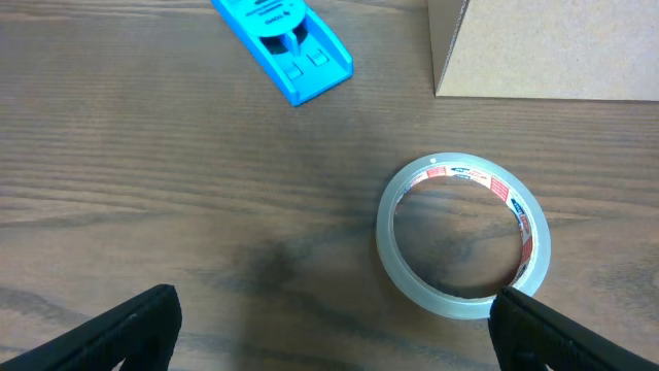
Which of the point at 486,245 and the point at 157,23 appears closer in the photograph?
the point at 486,245

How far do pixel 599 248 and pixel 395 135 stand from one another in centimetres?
13.2

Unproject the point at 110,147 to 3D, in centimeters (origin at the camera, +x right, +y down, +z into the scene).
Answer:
(-15.4, -2.7, 23.1)

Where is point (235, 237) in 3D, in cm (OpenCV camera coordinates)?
(-5.7, 3.0, 19.8)

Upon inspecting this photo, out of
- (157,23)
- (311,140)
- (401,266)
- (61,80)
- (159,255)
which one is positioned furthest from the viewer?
(157,23)

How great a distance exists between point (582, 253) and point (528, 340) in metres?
0.139

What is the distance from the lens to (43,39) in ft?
0.930

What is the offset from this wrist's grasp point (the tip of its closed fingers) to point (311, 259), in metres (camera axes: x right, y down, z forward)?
(-0.011, 0.008, 0.095)

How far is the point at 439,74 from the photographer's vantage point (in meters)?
0.222

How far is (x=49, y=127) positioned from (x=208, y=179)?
135 millimetres

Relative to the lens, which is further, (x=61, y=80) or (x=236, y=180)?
(x=61, y=80)

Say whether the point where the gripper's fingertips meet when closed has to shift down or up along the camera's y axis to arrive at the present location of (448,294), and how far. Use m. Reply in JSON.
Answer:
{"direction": "down", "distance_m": 0.024}

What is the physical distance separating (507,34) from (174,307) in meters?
0.205

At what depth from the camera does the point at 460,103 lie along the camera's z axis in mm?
231

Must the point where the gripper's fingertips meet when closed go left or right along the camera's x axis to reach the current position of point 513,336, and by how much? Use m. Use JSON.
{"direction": "right", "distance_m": 0.048}

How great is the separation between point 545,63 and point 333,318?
195mm

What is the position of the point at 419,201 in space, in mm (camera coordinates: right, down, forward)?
(53, 9, 202)

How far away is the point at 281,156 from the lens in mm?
221

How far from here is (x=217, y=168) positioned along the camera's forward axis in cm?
21.9

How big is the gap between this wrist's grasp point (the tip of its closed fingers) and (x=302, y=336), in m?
0.091

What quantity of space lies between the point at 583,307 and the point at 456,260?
2.61 inches

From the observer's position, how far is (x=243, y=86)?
248 mm

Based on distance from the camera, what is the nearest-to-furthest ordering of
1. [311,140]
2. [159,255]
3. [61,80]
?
[159,255] < [311,140] < [61,80]

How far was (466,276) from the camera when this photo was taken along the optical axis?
0.595 ft

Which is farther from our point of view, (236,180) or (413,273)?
(236,180)

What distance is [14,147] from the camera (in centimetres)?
23.6

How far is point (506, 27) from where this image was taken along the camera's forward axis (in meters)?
0.179
